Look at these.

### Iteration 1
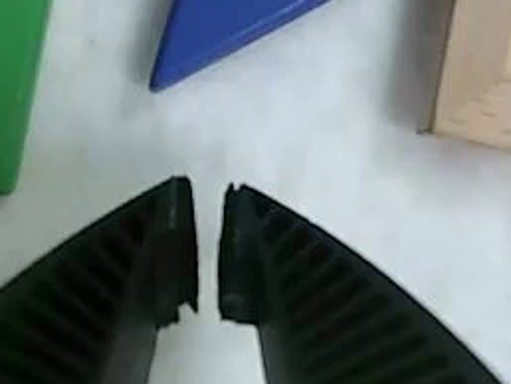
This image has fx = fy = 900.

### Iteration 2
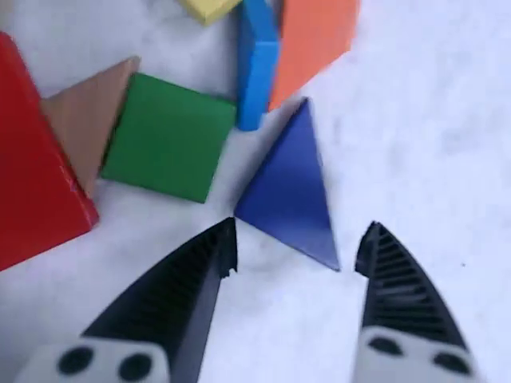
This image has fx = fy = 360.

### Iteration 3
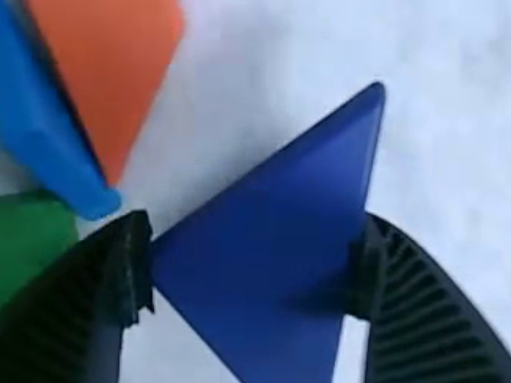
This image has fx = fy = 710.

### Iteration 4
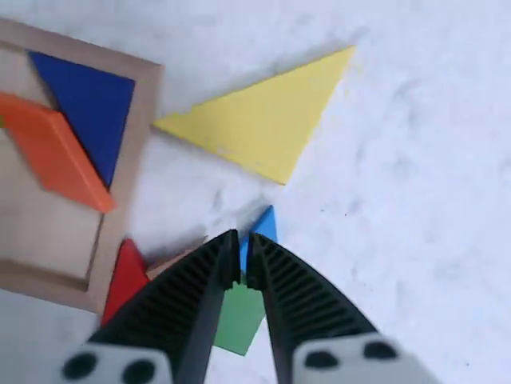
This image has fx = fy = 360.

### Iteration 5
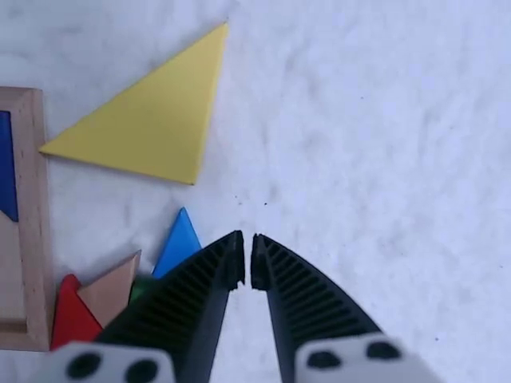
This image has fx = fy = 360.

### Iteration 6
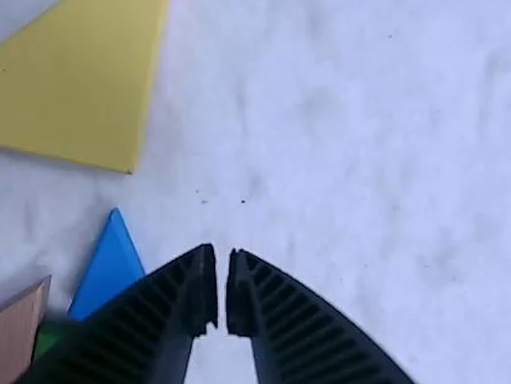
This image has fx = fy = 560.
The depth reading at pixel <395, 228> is 171 mm.
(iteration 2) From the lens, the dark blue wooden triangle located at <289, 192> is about 133 mm away.
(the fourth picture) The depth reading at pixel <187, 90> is 173 mm.
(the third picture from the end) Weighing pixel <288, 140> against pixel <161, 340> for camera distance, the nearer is pixel <161, 340>.
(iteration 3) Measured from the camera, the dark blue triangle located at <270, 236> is 120 mm away.
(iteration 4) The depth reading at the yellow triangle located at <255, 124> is 169 mm.
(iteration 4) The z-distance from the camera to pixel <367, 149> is 177 mm.
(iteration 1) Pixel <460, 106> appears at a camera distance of 152 mm.
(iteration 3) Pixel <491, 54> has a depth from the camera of 133 mm.
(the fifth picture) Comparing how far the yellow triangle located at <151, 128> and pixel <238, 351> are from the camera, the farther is pixel <238, 351>.
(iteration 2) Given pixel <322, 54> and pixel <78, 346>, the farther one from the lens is pixel <322, 54>.
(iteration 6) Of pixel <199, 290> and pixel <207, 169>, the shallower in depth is pixel <199, 290>.
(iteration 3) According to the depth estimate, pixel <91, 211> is 137 mm from the camera.
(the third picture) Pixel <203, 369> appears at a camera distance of 158 mm.
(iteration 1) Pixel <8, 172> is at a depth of 144 mm.
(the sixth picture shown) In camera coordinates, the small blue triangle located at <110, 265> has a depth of 165 mm.
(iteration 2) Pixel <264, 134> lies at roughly 133 mm from the camera.
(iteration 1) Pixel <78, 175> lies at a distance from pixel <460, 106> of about 66 mm.
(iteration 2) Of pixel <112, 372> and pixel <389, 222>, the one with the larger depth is pixel <389, 222>.
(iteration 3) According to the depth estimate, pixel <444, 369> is 95 mm from the camera.
